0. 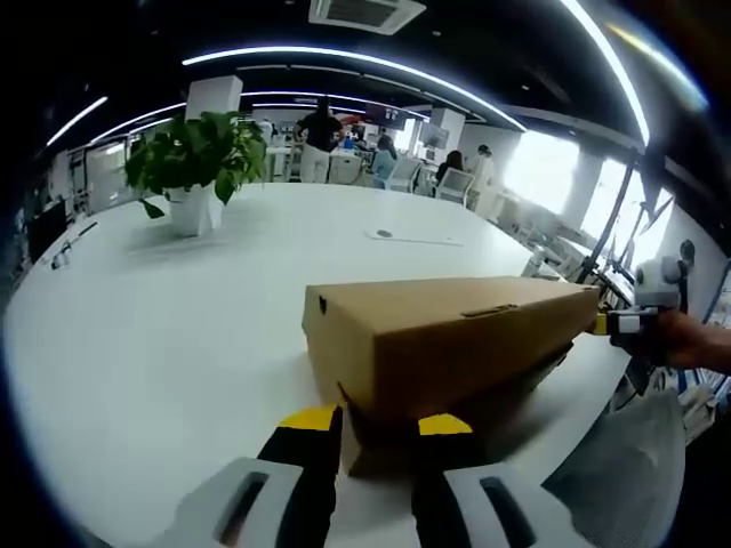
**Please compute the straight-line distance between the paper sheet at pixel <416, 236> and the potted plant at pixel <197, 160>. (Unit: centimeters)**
56.0 centimetres

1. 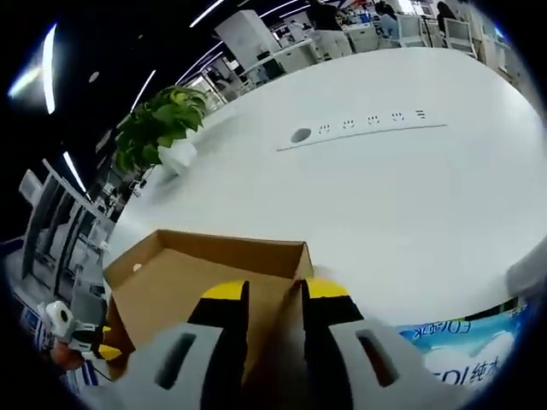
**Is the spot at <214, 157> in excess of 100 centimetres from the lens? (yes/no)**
No

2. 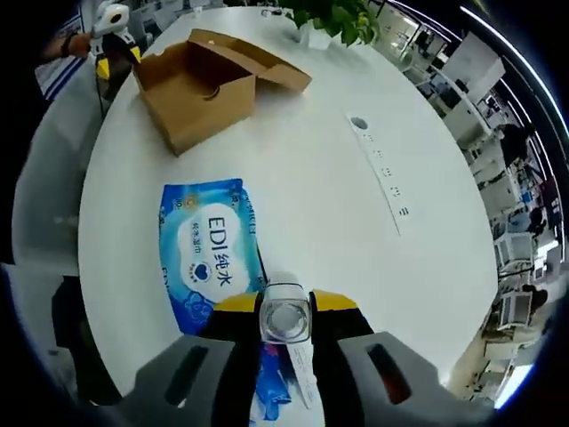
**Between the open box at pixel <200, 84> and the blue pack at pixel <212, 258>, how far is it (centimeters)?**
37.2 centimetres

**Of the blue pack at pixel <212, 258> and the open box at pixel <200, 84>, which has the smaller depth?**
The blue pack

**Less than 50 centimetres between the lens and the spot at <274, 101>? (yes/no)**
Yes

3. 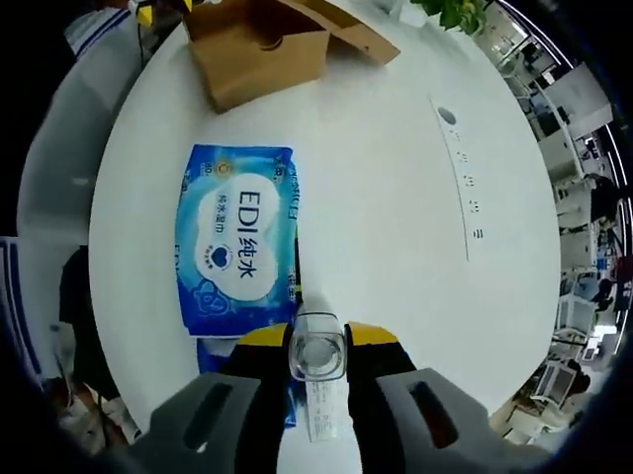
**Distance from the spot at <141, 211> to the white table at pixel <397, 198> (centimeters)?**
31.5 centimetres

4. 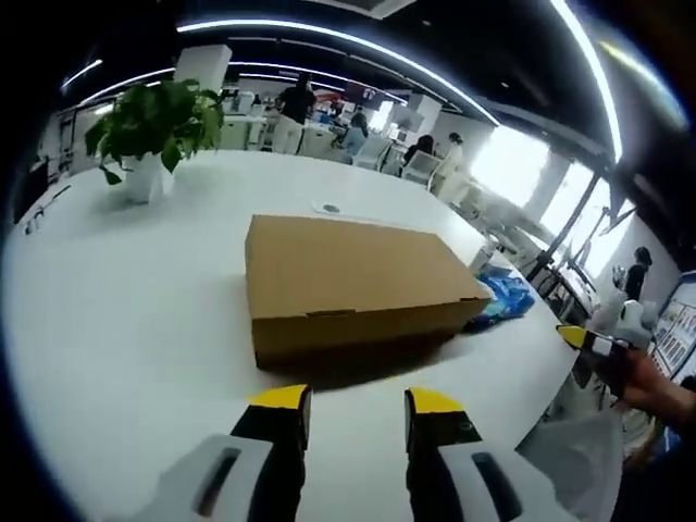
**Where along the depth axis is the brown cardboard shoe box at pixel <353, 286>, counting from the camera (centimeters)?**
20.7 centimetres

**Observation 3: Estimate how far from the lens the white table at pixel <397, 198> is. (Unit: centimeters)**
23.3 centimetres

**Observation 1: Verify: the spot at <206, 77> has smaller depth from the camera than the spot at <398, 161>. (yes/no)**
No

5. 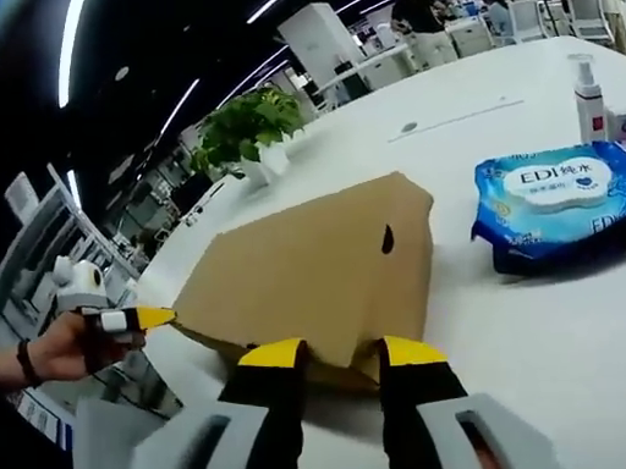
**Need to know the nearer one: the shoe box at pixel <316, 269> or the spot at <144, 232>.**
The shoe box at pixel <316, 269>

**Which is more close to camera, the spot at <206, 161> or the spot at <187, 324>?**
The spot at <187, 324>

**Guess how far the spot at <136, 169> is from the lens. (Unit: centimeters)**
493.2 centimetres

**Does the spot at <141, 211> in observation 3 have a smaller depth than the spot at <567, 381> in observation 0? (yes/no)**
Yes

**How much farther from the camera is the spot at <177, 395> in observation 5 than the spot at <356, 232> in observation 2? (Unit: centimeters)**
4.5 centimetres

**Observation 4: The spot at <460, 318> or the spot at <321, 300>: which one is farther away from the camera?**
The spot at <460, 318>

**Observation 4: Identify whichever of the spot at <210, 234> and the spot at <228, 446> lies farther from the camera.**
The spot at <210, 234>

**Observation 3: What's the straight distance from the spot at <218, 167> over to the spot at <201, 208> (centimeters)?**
4.2 centimetres

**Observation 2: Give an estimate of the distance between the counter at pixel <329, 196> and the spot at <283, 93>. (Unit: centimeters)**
24.8 centimetres

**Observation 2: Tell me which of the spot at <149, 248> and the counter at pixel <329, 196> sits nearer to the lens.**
The spot at <149, 248>

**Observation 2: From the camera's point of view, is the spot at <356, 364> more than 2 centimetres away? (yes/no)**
Yes

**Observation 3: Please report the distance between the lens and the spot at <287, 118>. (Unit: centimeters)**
22.8 centimetres

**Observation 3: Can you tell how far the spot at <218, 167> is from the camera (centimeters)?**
17.0 centimetres

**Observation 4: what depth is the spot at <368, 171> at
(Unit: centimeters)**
101.5 centimetres

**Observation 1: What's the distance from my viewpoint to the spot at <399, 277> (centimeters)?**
11.5 centimetres

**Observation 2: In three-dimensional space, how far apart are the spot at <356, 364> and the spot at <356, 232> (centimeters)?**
23.8 centimetres

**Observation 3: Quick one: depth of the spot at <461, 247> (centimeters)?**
23.9 centimetres

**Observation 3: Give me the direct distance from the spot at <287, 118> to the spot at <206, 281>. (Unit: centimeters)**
20.6 centimetres

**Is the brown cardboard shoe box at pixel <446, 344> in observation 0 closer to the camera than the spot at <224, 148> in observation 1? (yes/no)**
Yes

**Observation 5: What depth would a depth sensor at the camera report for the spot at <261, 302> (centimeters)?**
17.3 centimetres

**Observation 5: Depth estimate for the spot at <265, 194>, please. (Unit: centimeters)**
71.7 centimetres

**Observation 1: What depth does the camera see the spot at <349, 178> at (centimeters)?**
20.2 centimetres

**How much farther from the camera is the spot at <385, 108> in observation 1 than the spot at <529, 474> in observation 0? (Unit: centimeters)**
6.9 centimetres

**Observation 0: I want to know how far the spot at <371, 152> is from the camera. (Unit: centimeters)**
269.7 centimetres

